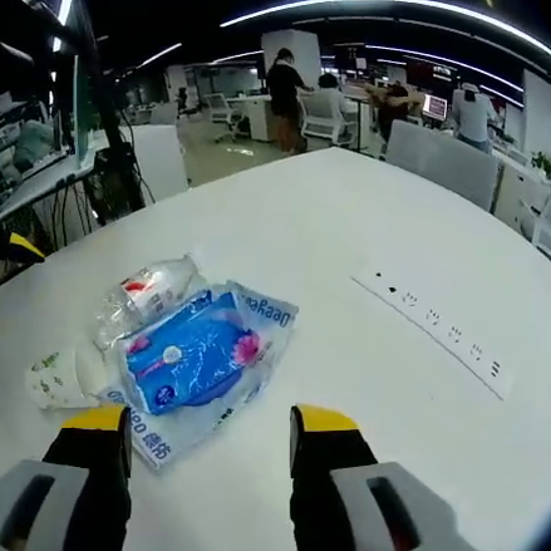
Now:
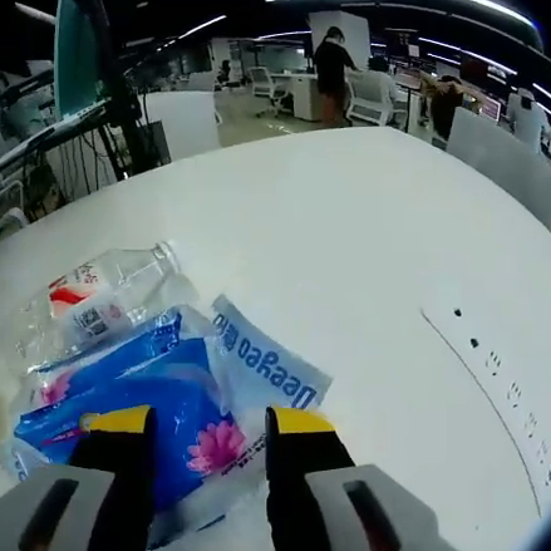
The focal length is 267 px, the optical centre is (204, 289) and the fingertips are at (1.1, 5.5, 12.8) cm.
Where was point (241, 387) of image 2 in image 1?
[250, 321]
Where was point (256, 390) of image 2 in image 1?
[259, 322]
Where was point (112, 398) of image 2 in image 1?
[181, 337]
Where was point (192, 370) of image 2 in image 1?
[225, 311]
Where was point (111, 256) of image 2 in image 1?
[159, 264]
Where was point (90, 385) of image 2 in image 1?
[164, 335]
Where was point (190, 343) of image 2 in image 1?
[222, 297]
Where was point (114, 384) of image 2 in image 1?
[180, 330]
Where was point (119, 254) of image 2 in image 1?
[163, 263]
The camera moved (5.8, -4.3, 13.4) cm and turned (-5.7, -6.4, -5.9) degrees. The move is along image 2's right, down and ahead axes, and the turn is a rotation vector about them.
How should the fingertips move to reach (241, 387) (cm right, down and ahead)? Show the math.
In image 1: (250, 321)
Lens distortion: small
With the camera's turn undone = (250, 321) rotated by (5.7, 6.4, 5.9) degrees = (279, 301)
Parallax in y = 301 − 387 = -86 px
Pixels from centre = 301 − 289 = 12 px
Depth = (focal length × move down − pixels from centre × move ahead) / parallax = (267 × (-4.3) − 12 × 13.4) / (-86) = (-1148.1 − 160.8) / (-86) = -1308.9 / (-86) = 15.2 cm
Right of the camera ≈ 2.2 cm
Down from the camera ≈ 5.9 cm
From the fingertips = (right, down, depth) − fingertips = (2.2, 5.9, 15.2) − (1.1, 5.5, 12.8) = (1.1, 0.4, 2.4) cm
Between the fingers? no
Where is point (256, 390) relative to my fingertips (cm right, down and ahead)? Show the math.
In image 1: (259, 322)
Lens distortion: small
With the camera's turn undone = (259, 322) rotated by (5.7, 6.4, 5.9) degrees = (288, 303)
Parallax in y = 303 − 390 = -87 px
Pixels from centre = 303 − 289 = 14 px
Depth = (focal length × move down − pixels from centre × move ahead) / parallax = (267 × (-4.3) − 14 × 13.4) / (-87) = (-1148.1 − 187.6) / (-87) = -1335.7 / (-87) = 15.4 cm
Right of the camera ≈ 3.2 cm
Down from the camera ≈ 6.3 cm
From the fingertips = (right, down, depth) − fingertips = (3.2, 6.3, 15.4) − (1.1, 5.5, 12.8) = (2.1, 0.8, 2.6) cm
Between the fingers? no
